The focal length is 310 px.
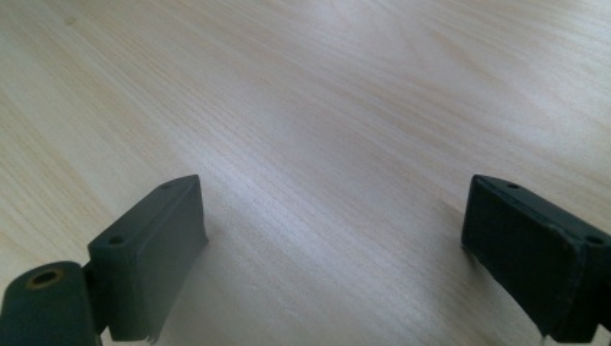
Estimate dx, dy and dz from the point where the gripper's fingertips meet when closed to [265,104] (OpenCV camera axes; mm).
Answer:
(-25, -34, 15)

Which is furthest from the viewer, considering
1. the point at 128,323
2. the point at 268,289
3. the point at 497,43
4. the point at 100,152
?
the point at 497,43

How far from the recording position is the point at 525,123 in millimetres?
122

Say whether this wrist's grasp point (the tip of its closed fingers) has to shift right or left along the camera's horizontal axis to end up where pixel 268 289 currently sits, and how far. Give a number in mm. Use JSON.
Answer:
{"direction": "left", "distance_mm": 20}

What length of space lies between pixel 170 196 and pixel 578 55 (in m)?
0.176

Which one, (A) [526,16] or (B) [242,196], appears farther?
(A) [526,16]

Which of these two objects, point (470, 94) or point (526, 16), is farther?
point (526, 16)

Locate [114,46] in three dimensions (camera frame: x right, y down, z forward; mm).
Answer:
(-89, -59, 145)

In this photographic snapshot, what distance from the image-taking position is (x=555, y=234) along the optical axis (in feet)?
0.195

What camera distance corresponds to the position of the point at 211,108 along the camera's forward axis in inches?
4.99

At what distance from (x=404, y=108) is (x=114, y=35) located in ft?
0.455

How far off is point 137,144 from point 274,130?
52 mm

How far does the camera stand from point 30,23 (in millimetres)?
153

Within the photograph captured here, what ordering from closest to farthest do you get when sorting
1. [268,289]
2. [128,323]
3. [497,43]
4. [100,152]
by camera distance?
[128,323] → [268,289] → [100,152] → [497,43]

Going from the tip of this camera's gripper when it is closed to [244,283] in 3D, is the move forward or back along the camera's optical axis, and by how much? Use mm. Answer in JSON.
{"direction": "back", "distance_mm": 17}

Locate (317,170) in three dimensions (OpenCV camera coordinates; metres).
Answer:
(0.005, -0.001, 0.113)

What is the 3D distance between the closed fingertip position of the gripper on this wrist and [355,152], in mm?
18

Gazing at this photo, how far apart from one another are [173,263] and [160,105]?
79 mm

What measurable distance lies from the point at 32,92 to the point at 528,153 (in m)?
0.201

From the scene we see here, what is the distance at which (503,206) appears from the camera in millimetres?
71

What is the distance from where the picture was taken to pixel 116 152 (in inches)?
4.62

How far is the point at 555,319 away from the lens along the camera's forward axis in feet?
0.197

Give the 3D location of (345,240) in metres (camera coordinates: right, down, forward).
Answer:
(0.013, 0.022, 0.101)

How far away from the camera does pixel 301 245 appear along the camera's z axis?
100 mm

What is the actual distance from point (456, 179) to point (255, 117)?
3.08 inches

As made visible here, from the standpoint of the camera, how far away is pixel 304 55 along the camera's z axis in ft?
0.460

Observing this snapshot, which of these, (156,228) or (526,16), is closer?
(156,228)
